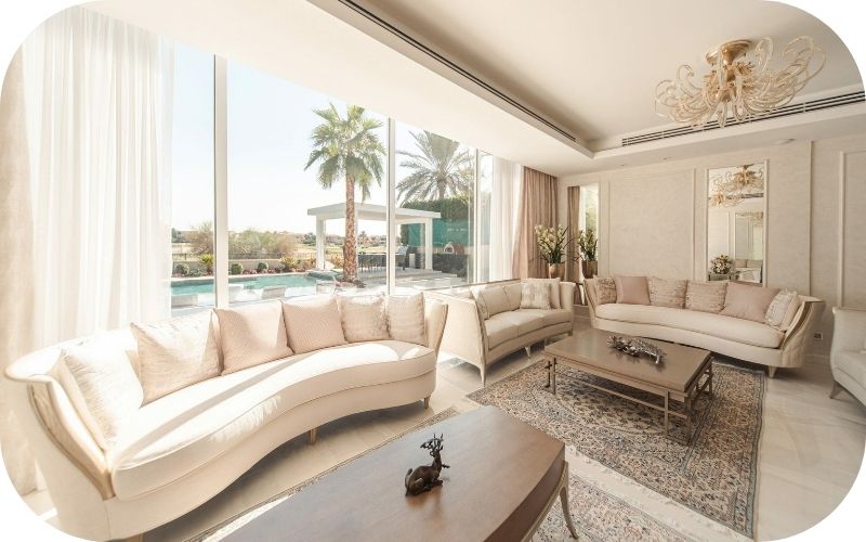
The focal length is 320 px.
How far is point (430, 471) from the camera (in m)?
1.14
